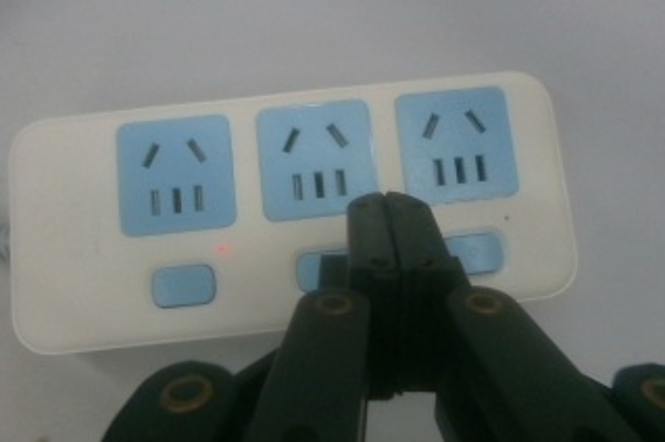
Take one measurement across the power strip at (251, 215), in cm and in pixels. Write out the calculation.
Actual size ≈ 16.2 cm
Endpoints: (13, 240), (563, 183)
Size in pixels = sqrt((563 - 13)^2 + (240 - 183)^2) = 553 px
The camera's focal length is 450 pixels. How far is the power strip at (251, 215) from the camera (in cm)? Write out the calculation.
Distance = focal length * actual size / size in pixels = 450 * 16.2 / 553 = 13.2 cm
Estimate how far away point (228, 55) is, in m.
0.170
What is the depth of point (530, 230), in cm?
13.3
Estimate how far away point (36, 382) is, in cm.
15.4
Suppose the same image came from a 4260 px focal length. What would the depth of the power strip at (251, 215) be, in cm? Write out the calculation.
Distance = focal length * actual size / size in pixels = 4260 * 16.2 / 553 = 124.8 cm
